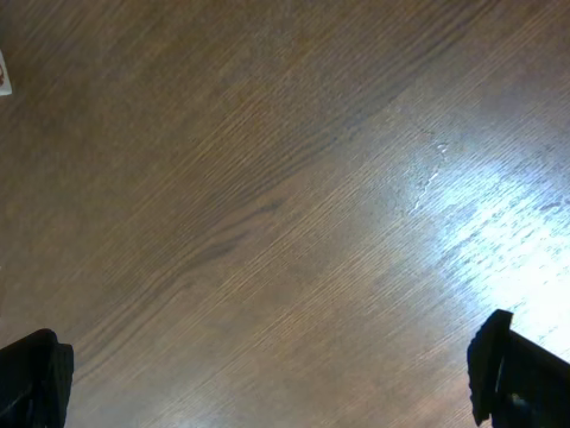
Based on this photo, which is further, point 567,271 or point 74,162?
point 567,271

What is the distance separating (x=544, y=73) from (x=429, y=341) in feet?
0.72

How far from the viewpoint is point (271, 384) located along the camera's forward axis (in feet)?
1.09

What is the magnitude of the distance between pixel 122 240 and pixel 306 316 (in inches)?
6.24

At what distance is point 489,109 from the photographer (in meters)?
0.29

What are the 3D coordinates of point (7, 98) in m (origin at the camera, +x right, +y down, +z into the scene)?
(-0.194, -0.081, 0.252)

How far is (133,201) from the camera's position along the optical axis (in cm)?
27.9

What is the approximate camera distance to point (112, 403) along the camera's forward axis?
0.32 meters

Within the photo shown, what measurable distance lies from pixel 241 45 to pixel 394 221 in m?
0.17

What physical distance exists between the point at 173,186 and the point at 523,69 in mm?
260

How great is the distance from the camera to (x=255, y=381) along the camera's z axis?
329 mm

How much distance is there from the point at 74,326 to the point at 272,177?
202 millimetres

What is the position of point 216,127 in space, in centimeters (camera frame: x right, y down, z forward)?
(-4.9, -6.1, 27.2)

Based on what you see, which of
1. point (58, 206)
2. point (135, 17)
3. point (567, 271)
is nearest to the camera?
point (135, 17)

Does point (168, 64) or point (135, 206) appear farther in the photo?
point (135, 206)

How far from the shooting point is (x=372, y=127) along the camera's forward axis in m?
0.28

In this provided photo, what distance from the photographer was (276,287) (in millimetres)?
308

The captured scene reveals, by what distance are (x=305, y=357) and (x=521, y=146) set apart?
233mm

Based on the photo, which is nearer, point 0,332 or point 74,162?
point 74,162

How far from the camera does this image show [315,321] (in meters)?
0.32

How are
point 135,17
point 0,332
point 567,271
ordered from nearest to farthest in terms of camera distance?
point 135,17
point 0,332
point 567,271

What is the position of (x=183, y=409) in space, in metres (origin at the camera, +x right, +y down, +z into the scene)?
(-0.089, 0.172, 0.331)

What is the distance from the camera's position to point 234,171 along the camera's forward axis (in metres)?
0.28
